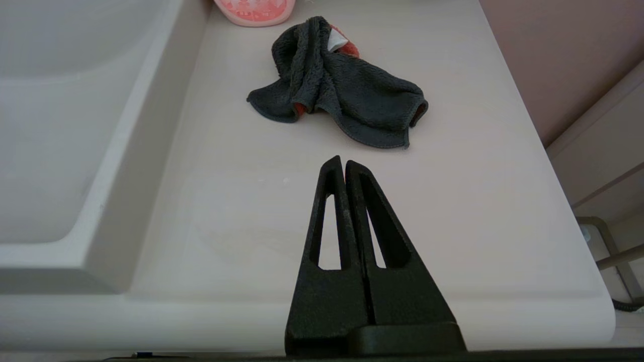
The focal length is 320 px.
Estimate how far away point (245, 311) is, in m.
0.24
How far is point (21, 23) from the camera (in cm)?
40.0
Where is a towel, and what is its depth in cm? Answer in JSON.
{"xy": [342, 85], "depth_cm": 32.3}
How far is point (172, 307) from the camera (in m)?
0.24
